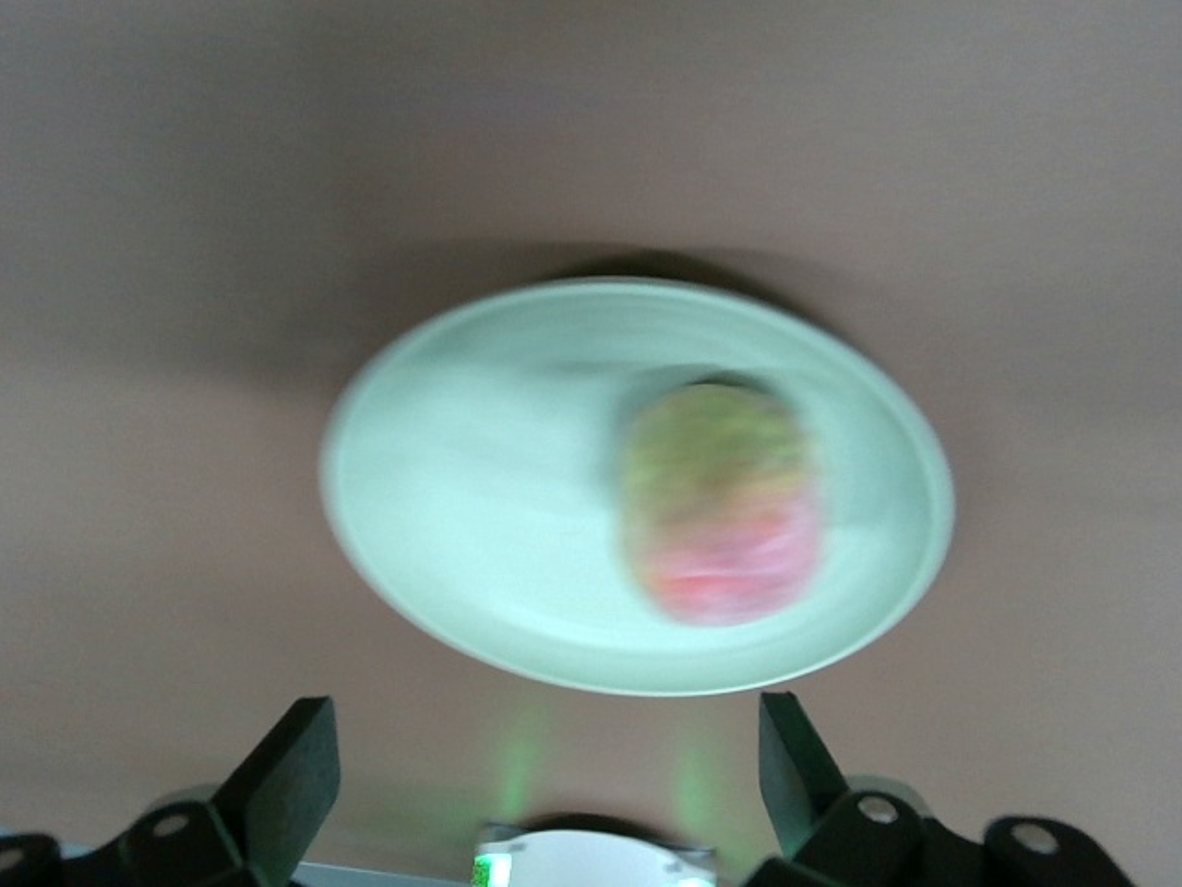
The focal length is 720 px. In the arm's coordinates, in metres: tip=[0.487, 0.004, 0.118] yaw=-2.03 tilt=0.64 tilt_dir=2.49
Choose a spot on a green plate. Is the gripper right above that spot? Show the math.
Green plate: at (470, 466)
Spot straight below the gripper: (606, 397)
Offset right in the picture ≈ -0.052 m
Offset up in the picture ≈ -0.037 m
Picture right, in the arm's axes = (cos(yaw), sin(yaw)) = (cos(-2.03), sin(-2.03)) = (-0.443, -0.896)
Picture up, in the arm's axes = (-sin(yaw), cos(yaw)) = (0.896, -0.443)
Move = offset right × picture right + offset up × picture up = -0.052 × (-0.443, -0.896) + (-0.037) × (0.896, -0.443) = (-0.010, 0.063) m
Target = tip + move = (0.487, 0.004) + (-0.010, 0.063) = (0.477, 0.067) m
Length of the move = √((-0.010)² + 0.063²) = 0.064 m
Lined up (within 0.02 m)? 0.064 ≥ 0.02, so no
